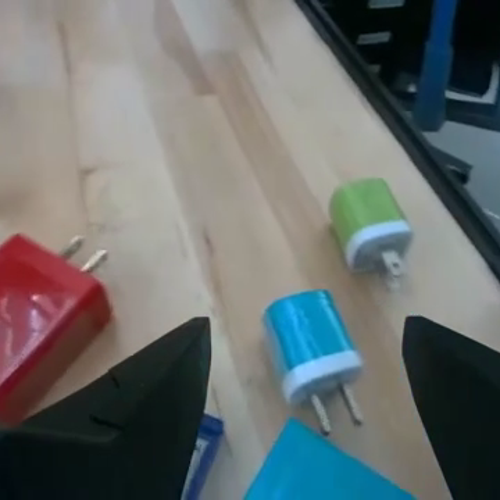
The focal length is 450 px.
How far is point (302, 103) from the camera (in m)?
0.29
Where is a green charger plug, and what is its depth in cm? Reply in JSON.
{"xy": [372, 229], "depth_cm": 19.8}
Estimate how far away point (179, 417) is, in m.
0.08
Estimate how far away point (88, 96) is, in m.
0.27
